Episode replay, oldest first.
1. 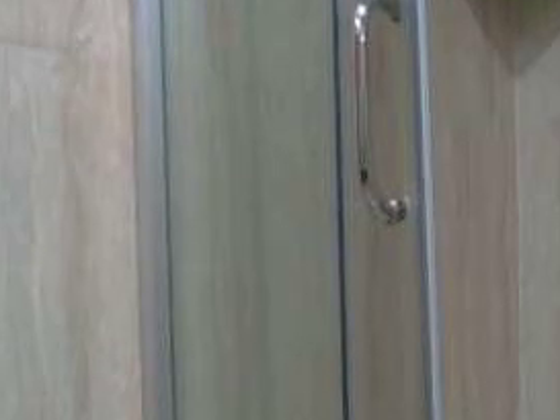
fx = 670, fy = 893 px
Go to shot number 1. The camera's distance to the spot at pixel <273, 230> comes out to 733 mm.
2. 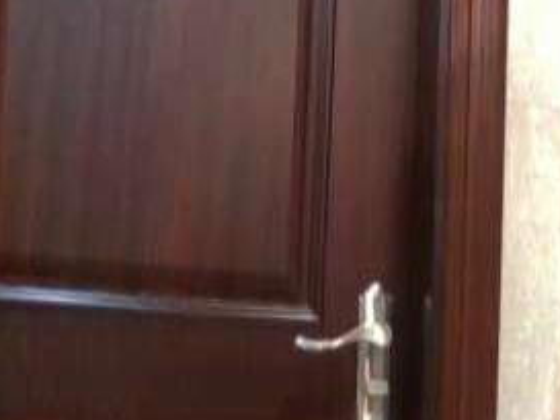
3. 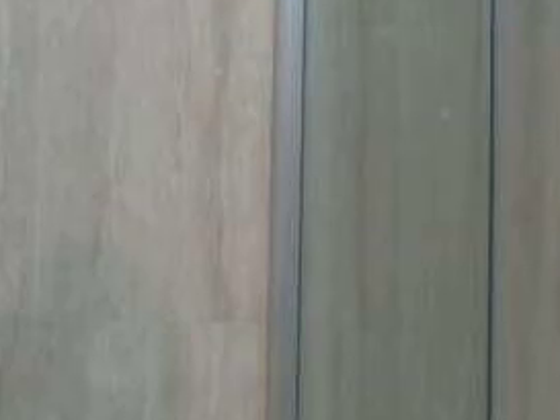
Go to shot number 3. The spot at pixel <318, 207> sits 928 mm from the camera.
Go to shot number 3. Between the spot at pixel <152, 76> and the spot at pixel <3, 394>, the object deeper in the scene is the spot at pixel <152, 76>.
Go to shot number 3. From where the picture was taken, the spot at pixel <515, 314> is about 646 mm away.
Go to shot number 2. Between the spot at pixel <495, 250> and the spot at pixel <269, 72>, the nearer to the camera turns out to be the spot at pixel <495, 250>.
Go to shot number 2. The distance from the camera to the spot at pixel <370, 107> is 868 mm.
